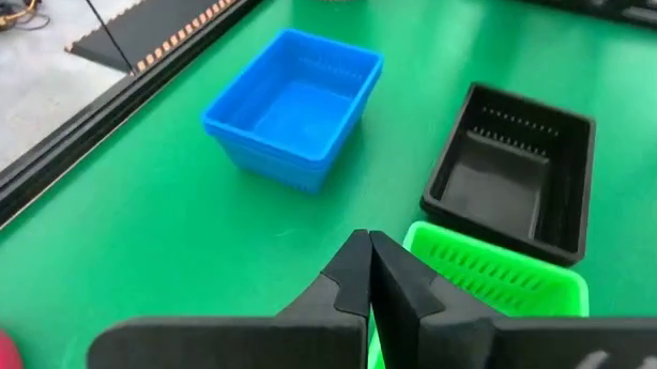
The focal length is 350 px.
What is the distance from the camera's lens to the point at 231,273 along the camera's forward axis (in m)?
0.28

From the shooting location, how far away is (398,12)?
534 millimetres

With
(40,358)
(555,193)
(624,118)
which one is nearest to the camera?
(40,358)

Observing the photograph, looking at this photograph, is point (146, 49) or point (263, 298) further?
point (146, 49)

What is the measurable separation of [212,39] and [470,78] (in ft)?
1.14

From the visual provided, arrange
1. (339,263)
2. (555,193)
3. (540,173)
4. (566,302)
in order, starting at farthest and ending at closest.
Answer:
(540,173)
(555,193)
(566,302)
(339,263)

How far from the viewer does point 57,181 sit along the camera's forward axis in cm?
33.3

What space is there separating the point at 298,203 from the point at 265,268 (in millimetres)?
68

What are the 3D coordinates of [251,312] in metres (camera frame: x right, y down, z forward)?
(-0.058, 0.098, 0.262)

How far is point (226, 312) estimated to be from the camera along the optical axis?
26.2cm

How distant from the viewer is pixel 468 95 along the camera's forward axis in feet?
1.10

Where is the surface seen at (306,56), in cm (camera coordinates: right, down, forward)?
(-2.4, -13.9, 37.7)

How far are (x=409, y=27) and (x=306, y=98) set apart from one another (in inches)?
9.05

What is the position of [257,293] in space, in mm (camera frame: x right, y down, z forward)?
(-56, 86, 271)

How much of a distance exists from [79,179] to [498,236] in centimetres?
37.3

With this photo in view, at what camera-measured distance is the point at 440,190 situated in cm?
31.9

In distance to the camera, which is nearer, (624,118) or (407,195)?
(407,195)

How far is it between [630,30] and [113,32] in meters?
2.22

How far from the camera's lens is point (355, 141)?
371mm

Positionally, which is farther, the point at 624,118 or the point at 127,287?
the point at 624,118

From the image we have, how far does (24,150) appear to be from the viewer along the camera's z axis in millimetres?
1462

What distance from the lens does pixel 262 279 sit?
27.8cm

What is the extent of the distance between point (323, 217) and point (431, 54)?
29.7 cm
